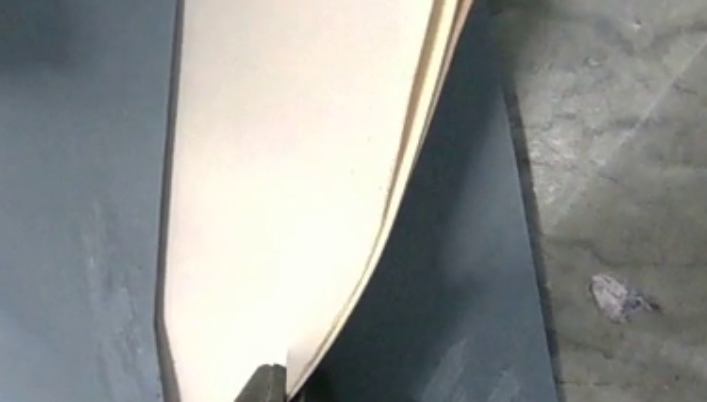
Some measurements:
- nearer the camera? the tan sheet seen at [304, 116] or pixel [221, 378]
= tan sheet seen at [304, 116]
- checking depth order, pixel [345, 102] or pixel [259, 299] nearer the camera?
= pixel [345, 102]
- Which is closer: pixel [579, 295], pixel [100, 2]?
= pixel [579, 295]
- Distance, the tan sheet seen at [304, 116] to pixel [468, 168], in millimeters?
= 28
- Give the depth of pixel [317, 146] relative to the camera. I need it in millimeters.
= 129
